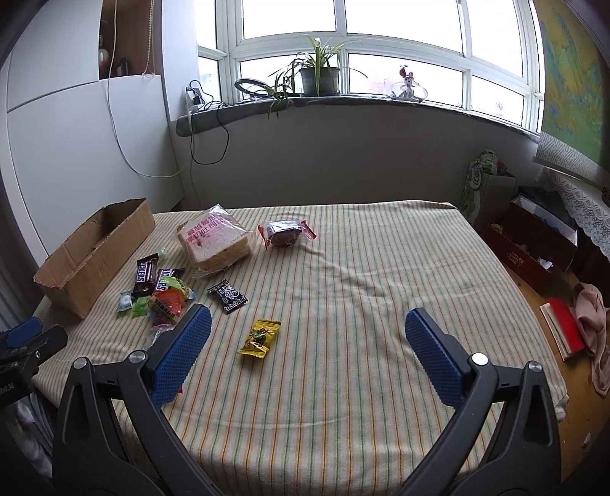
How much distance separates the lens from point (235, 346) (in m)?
0.199

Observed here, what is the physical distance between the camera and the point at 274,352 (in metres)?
0.194

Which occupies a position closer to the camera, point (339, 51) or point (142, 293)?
point (142, 293)

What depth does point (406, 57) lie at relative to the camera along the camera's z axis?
102.7 cm

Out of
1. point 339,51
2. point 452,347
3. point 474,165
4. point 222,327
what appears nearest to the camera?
point 452,347

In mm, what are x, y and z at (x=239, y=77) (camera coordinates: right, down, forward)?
(-423, -1042, 1187)

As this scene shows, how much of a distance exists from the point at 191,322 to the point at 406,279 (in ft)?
0.790

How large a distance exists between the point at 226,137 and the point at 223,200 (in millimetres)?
237

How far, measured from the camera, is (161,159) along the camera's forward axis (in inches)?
26.73

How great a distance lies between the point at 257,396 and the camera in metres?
0.158

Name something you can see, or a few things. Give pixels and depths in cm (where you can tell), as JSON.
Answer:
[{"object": "red-wrapped pastry", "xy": [284, 234], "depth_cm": 30.8}, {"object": "black packet", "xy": [228, 296], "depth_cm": 24.6}, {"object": "table", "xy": [362, 275], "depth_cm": 27.0}, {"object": "open cardboard box", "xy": [92, 252]}, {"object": "yellow packet", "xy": [260, 337], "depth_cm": 19.8}, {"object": "plant", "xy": [318, 76], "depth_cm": 60.3}]

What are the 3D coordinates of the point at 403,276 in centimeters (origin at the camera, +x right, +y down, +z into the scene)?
(11.8, 4.3, 26.4)

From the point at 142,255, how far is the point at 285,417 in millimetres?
342

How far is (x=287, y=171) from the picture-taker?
0.763 meters

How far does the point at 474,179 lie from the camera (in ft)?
2.188

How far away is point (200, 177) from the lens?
2.576 ft

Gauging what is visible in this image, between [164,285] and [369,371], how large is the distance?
24.3cm

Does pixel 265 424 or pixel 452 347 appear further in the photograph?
pixel 265 424
